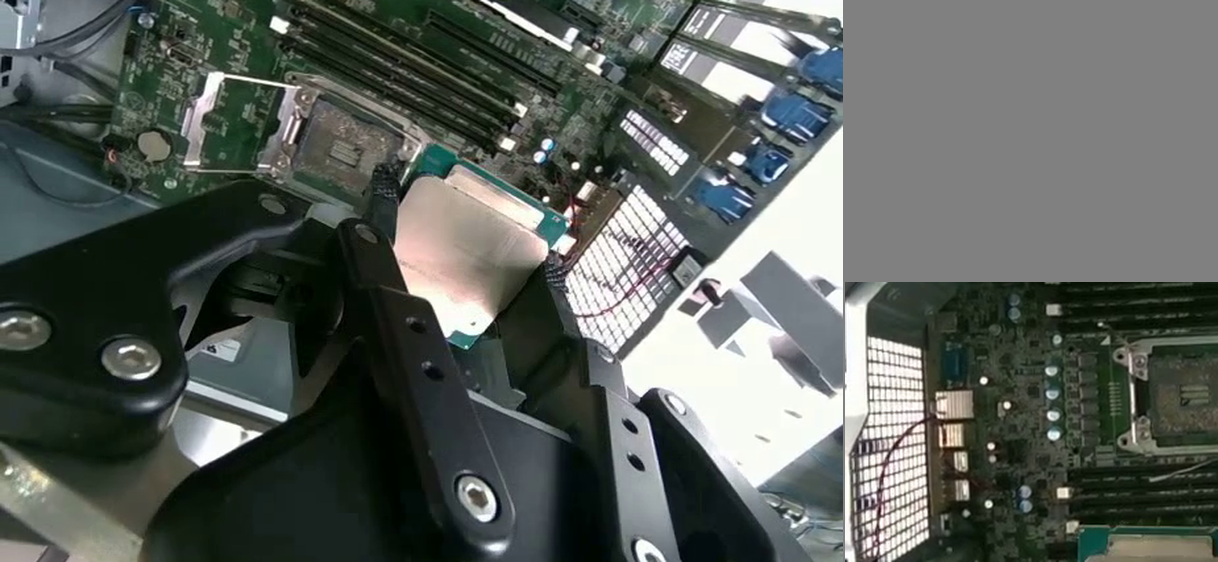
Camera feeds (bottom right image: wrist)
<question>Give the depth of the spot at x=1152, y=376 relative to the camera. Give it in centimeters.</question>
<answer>about 34.4 cm</answer>
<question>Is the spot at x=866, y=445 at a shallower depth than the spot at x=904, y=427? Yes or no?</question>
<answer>yes</answer>
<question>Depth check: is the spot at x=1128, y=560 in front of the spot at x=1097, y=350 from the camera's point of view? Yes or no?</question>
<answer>yes</answer>
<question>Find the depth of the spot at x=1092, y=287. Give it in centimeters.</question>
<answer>about 34.9 cm</answer>
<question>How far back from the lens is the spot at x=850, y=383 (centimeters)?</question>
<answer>about 23.9 cm</answer>
